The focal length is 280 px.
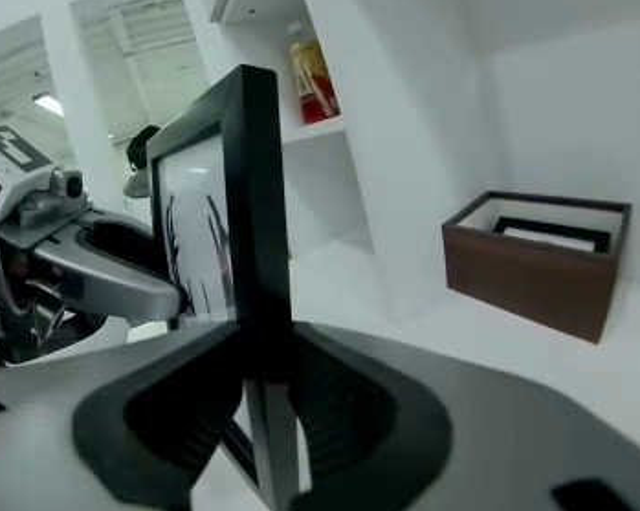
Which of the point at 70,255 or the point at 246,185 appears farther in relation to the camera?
the point at 70,255

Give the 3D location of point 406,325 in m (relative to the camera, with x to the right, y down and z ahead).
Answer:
(0.107, 0.088, 0.353)

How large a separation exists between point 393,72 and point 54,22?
7.103 feet

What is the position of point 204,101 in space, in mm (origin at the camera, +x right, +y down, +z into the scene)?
(-48, -64, 97)

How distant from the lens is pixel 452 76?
29.7 centimetres

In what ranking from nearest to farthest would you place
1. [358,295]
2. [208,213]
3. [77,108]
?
[208,213], [358,295], [77,108]

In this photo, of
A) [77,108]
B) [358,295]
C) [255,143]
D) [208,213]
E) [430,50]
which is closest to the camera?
[255,143]

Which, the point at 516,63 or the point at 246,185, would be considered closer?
the point at 246,185

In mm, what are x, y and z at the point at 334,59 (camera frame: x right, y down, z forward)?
(20, -181, 220)

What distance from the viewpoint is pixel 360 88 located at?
238mm

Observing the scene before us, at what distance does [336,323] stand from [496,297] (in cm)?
20.2

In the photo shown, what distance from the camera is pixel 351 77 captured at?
0.230 m

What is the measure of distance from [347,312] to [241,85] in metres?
0.356

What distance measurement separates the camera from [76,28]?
95.4cm

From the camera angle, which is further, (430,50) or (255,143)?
(430,50)

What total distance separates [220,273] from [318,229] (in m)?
0.462

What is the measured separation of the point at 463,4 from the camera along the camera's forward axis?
0.275m

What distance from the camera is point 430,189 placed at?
12.66 inches

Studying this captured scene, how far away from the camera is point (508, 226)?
369mm

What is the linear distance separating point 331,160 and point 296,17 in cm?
29.5

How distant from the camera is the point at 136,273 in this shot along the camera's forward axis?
140mm

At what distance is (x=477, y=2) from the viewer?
10.27 inches

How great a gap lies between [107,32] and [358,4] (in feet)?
9.297
